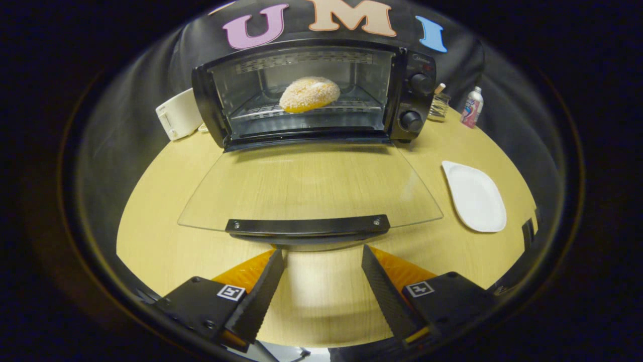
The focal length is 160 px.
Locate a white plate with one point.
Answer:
(474, 195)

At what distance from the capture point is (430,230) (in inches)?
6.25

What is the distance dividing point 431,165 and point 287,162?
23.4cm

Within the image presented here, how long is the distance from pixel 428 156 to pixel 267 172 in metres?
0.27

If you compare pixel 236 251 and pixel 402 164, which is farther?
pixel 402 164

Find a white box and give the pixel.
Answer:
(178, 114)

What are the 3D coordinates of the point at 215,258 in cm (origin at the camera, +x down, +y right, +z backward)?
(9.4, -12.5, -14.1)

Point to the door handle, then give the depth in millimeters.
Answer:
[307,226], 122 millimeters

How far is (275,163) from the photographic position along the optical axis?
9.38 inches

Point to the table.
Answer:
(161,221)

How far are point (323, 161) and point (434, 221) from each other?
7.08 inches

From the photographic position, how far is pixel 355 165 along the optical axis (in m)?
0.23

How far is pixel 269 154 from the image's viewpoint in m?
0.25

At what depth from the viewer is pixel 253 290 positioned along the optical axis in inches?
2.79

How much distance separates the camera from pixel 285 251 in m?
0.15

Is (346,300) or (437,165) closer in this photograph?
(346,300)

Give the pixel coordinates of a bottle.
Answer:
[472, 107]

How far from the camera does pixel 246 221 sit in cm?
12.5

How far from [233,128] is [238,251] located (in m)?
0.22

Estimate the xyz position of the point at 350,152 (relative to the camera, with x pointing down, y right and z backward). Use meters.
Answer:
(-0.064, 0.040, -0.252)

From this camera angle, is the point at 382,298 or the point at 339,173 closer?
the point at 382,298

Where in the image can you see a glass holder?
(439, 105)

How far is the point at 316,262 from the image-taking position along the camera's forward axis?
0.14 metres
